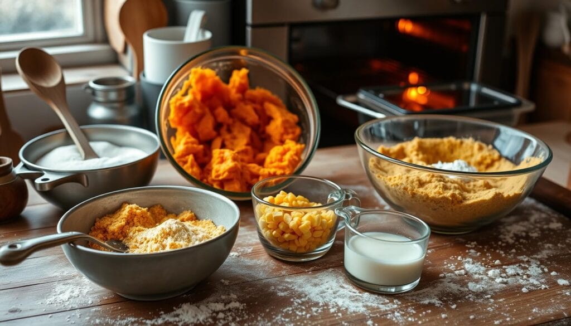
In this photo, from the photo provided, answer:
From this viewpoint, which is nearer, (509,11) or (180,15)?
(180,15)

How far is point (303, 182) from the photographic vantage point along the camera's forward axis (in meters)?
1.04

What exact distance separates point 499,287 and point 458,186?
7.3 inches

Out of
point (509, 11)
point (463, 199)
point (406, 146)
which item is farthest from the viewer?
point (509, 11)

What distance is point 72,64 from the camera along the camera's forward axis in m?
1.88

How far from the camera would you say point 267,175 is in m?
1.12

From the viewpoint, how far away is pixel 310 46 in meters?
1.94

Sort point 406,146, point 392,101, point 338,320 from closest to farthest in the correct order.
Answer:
point 338,320, point 406,146, point 392,101

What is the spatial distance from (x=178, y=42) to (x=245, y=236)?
1.82 feet

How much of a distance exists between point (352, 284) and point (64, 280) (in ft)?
1.37

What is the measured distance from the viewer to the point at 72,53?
6.13 feet

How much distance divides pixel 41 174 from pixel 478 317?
0.73 metres

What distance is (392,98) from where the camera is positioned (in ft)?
5.07

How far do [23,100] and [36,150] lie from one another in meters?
0.69

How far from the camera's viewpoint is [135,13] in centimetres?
168

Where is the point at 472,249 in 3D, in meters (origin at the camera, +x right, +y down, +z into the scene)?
(0.31, 0.14, 1.01)

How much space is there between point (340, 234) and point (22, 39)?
128 centimetres

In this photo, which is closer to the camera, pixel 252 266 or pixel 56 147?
pixel 252 266

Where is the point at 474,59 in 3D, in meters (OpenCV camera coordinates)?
(0.62, -0.34, 2.02)

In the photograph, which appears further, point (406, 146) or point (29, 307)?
point (406, 146)

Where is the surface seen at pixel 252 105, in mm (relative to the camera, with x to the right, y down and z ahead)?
(-65, -112, 1195)

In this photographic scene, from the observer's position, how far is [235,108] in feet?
3.91

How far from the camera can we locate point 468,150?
120 centimetres
